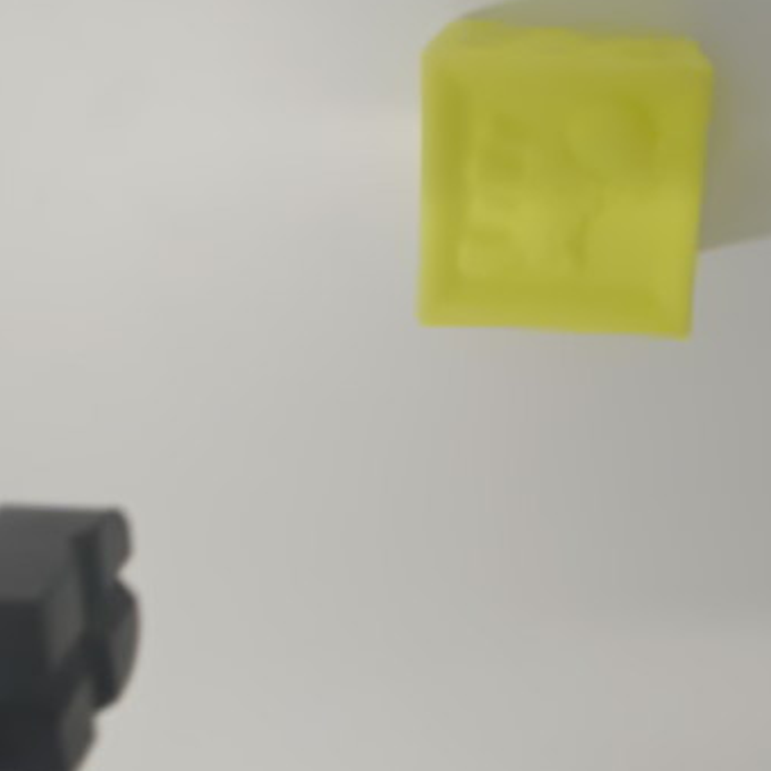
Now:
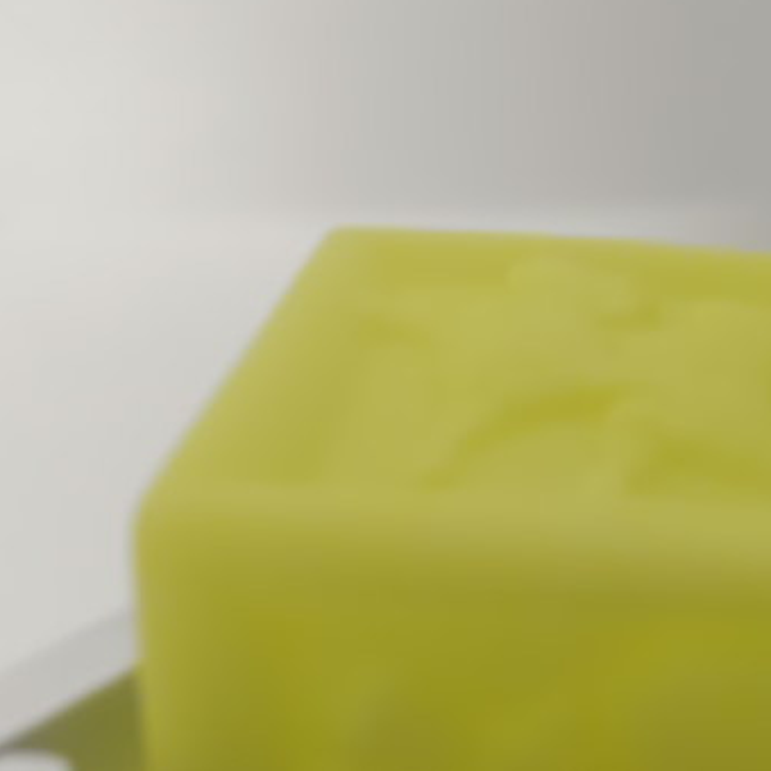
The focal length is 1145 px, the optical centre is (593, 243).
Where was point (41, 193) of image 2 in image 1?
[153, 90]
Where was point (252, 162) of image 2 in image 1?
[309, 65]
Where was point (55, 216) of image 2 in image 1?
[162, 108]
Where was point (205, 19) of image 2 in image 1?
out of view
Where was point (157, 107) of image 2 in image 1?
[240, 24]
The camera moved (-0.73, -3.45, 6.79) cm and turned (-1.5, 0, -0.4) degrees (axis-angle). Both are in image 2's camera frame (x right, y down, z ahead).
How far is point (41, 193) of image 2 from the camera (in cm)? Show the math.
In image 1: (153, 90)
Lens distortion: small
With the camera's turn undone = (153, 90) rotated by (1.5, 0, 0.4) degrees = (152, 56)
Shift in y = 56 - 193 = -137 px
Pixels from centre = 56 - 243 = -187 px
Depth = (focal length · move down - pixels from centre · move ahead) / shift = (1145 · (-3.45) - (-187) · 6.79) / (-137) = (-3950.25 - (-1269.73)) / (-137) = -2680.52 / (-137) = 19.6 cm
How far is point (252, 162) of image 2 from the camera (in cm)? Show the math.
In image 1: (309, 65)
Lens distortion: small
With the camera's turn undone = (309, 65) rotated by (1.5, 0, 0.4) degrees = (309, 32)
Shift in y = 32 - 162 = -130 px
Pixels from centre = 32 - 243 = -211 px
Depth = (focal length · move down - pixels from centre · move ahead) / shift = (1145 · (-3.45) - (-211) · 6.79) / (-130) = (-3950.25 - (-1432.69)) / (-130) = -2517.56 / (-130) = 19.4 cm
